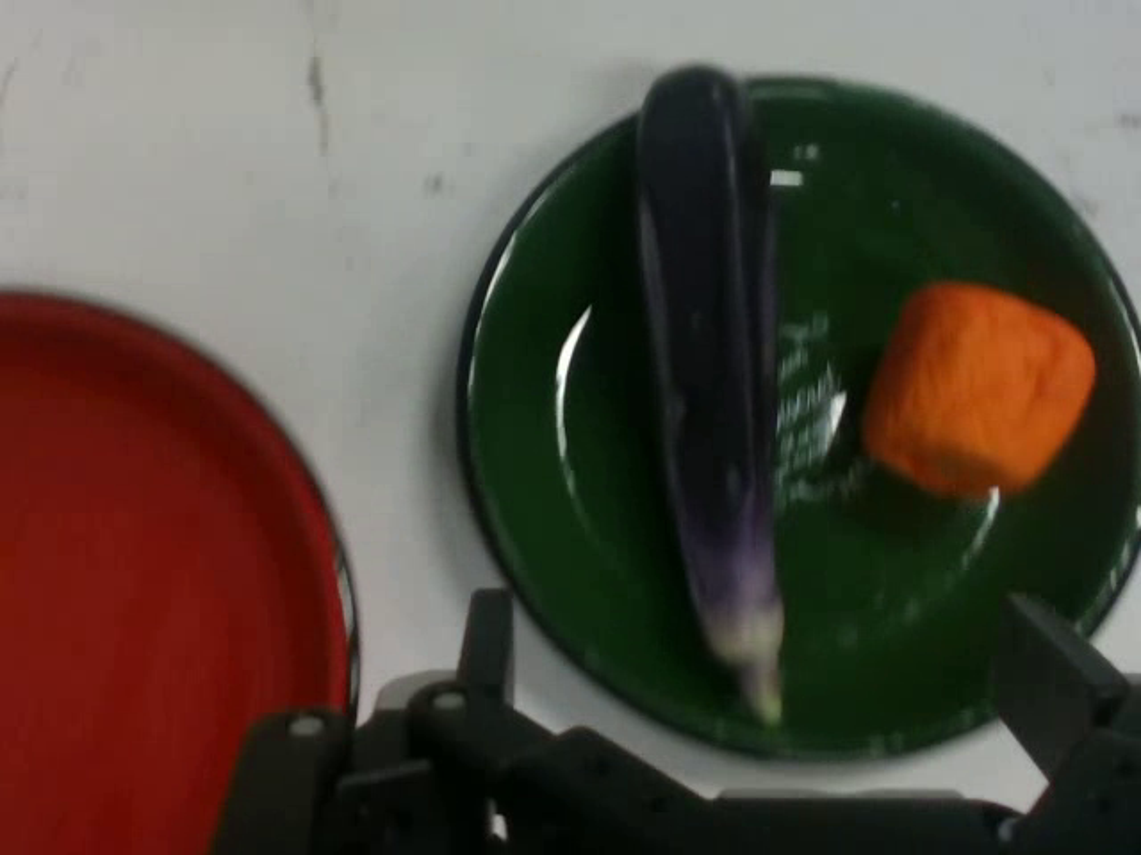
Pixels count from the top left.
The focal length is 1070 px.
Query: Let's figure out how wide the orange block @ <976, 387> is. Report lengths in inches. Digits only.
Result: 2.3
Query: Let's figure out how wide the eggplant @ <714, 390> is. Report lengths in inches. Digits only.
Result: 1.4
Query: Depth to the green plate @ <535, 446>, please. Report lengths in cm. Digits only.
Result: 35.6
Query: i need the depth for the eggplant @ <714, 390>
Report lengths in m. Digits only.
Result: 0.315
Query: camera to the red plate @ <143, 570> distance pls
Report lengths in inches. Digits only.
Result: 13.7
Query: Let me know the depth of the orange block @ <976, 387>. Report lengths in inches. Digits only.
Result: 12.3
